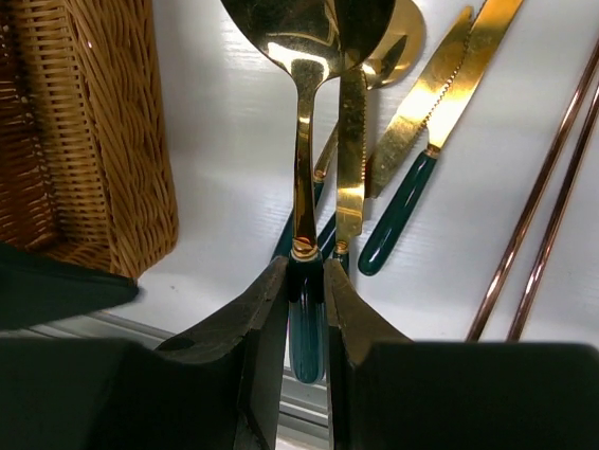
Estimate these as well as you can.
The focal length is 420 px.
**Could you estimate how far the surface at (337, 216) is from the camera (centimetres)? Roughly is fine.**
About 24cm.

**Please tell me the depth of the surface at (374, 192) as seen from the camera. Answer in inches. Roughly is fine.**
About 9in.

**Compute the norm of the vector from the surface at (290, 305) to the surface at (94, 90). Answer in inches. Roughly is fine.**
About 6in.

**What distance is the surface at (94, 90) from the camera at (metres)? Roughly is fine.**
About 0.21m.

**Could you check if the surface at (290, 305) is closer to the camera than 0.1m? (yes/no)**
No.

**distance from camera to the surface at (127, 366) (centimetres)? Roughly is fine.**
About 4cm.

